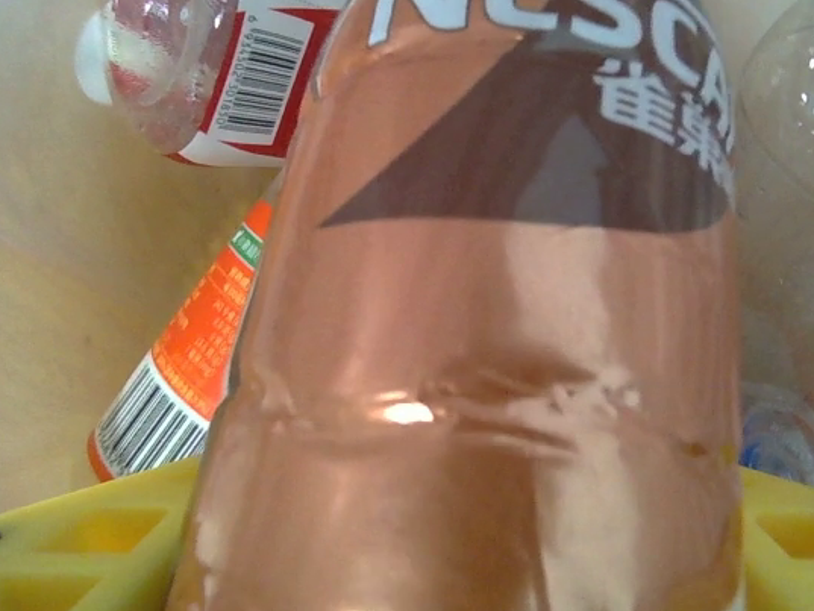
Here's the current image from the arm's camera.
the orange-brown labelled bottle at pixel (481, 414) in-plane end effector correction	0 centimetres to the right, then 4 centimetres up
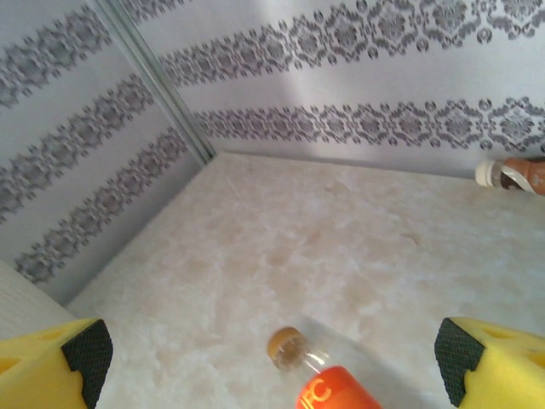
the orange-labelled bottle at pixel (328, 387) in-plane end effector correction	4 centimetres to the right, then 18 centimetres down
